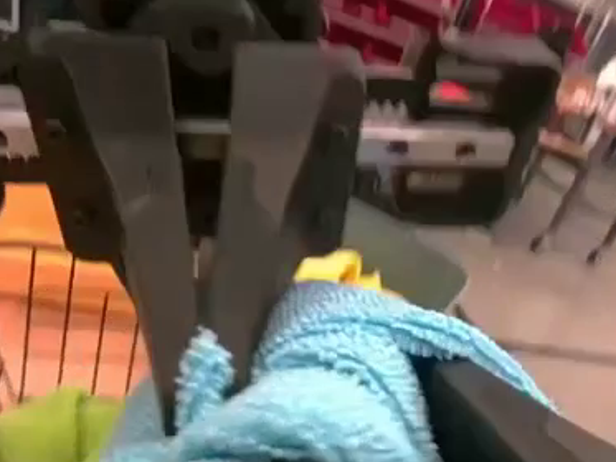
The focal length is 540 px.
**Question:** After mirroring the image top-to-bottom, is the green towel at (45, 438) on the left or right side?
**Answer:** Left

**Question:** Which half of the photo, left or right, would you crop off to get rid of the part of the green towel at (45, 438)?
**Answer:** Left

